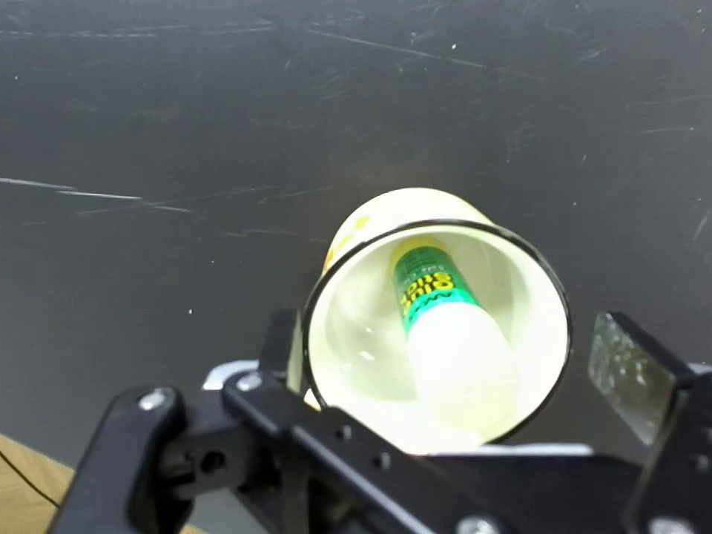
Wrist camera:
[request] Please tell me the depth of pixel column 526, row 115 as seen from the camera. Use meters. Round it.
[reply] approximately 0.25 meters
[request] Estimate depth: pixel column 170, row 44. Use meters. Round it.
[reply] approximately 0.24 meters
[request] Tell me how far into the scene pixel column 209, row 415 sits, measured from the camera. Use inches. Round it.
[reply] approximately 4 inches
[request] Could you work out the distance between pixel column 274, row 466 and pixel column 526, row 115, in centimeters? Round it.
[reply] approximately 21 centimeters
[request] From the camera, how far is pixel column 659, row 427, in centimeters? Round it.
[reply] approximately 13 centimeters
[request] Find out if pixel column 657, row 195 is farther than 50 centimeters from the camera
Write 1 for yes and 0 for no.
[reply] 0
